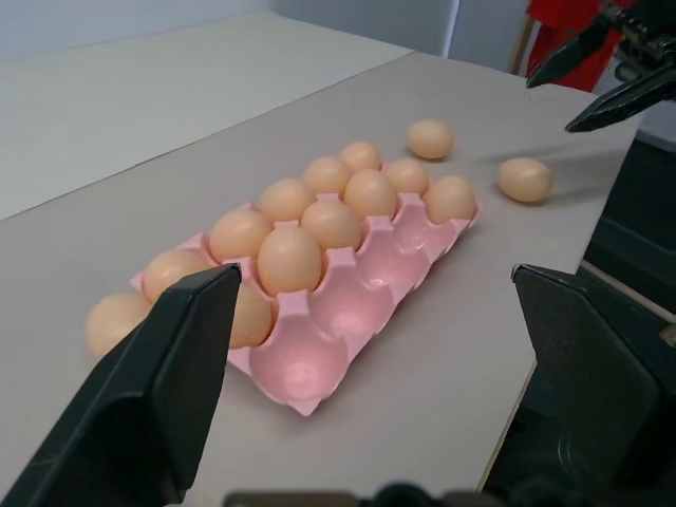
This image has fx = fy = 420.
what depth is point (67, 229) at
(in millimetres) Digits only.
313
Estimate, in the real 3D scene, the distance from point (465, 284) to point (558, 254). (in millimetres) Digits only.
89
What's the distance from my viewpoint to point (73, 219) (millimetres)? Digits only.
323
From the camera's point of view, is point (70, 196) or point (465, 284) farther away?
point (70, 196)
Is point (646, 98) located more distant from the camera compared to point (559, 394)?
yes
